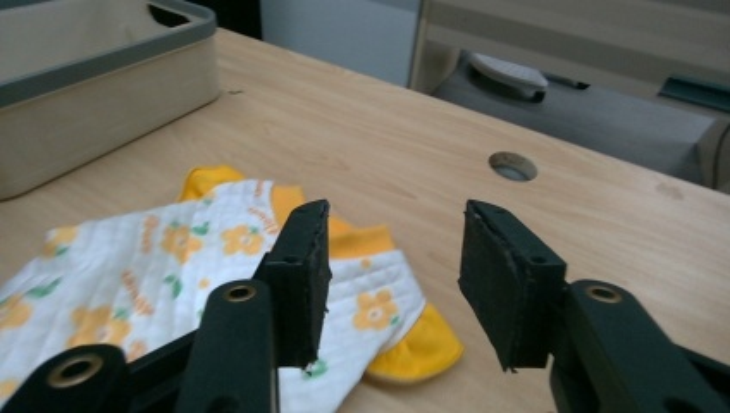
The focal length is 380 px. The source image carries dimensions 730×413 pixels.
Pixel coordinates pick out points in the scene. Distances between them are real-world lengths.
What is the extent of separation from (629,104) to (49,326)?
2098mm

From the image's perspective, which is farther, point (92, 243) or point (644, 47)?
point (644, 47)

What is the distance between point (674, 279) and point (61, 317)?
402mm

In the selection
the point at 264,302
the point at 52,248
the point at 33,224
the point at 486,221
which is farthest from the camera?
the point at 33,224

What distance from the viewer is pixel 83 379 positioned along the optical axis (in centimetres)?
5.2

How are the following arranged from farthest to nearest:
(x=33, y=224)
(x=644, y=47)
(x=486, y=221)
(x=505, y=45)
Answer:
(x=505, y=45), (x=644, y=47), (x=33, y=224), (x=486, y=221)

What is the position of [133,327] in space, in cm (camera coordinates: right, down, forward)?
(-12.7, 6.7, 20.4)

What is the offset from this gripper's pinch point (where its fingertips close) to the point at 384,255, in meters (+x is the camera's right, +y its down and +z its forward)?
(0.005, 0.026, 0.134)

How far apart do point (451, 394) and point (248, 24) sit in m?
1.38

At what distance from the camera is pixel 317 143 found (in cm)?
38.2

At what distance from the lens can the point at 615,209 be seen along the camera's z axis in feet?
1.12

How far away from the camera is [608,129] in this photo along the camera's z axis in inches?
59.45

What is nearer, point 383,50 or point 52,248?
point 52,248

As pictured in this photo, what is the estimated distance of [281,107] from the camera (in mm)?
429

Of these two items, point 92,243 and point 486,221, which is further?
point 92,243

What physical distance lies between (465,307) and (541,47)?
121.4cm

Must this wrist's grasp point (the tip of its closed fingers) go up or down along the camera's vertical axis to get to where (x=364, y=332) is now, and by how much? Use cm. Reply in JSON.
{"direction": "down", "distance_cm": 6.5}

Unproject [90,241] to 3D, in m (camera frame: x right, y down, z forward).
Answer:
(-0.165, 0.021, 0.223)

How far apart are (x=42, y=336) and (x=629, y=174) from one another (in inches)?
19.01

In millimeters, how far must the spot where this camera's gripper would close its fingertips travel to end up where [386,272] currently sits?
133

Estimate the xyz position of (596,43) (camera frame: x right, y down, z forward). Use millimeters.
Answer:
(697, -487, 1115)

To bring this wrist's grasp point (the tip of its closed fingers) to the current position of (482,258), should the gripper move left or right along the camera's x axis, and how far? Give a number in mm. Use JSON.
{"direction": "right", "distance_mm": 19}

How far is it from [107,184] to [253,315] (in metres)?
0.33

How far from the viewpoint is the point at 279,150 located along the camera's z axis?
369 millimetres

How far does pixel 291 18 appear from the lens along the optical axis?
1.41 metres

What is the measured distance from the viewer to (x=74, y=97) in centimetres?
29.7

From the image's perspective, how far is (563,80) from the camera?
1.82 metres
